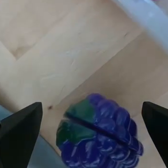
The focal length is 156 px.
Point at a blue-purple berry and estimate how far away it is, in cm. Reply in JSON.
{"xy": [98, 135], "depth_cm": 8.0}
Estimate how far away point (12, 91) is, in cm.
12.6
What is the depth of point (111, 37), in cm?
11.6
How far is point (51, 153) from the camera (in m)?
0.126
